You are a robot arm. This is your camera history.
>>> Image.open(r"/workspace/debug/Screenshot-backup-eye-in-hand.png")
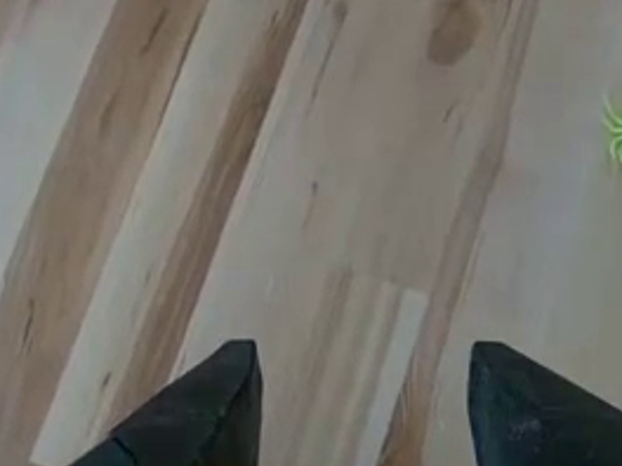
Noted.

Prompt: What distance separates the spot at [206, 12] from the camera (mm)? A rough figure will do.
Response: Approximately 342 millimetres.

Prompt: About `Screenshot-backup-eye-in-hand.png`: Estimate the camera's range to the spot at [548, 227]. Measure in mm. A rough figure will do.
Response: That's 290 millimetres.

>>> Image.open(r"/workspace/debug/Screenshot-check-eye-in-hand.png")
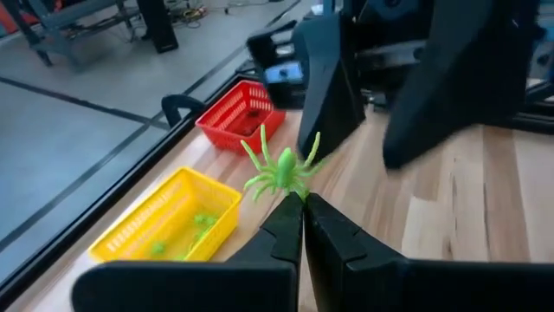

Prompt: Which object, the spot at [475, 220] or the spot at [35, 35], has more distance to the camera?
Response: It's the spot at [35, 35].

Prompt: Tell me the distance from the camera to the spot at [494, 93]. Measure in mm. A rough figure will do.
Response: That's 109 millimetres.

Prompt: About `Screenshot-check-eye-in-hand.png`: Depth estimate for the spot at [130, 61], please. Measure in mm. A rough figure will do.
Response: 3026 millimetres, roughly.

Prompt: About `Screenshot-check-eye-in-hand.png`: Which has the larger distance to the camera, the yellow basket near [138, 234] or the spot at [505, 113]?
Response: The more distant is the yellow basket near [138, 234].

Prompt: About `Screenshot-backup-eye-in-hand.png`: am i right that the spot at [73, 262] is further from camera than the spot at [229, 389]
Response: yes

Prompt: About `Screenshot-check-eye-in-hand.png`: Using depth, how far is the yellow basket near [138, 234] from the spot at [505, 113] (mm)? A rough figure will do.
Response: Approximately 387 millimetres.

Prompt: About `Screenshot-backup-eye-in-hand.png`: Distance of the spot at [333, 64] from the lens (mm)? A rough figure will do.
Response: Roughly 324 millimetres.

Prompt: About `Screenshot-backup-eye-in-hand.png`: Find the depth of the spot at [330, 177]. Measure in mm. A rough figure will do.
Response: Roughly 311 millimetres.

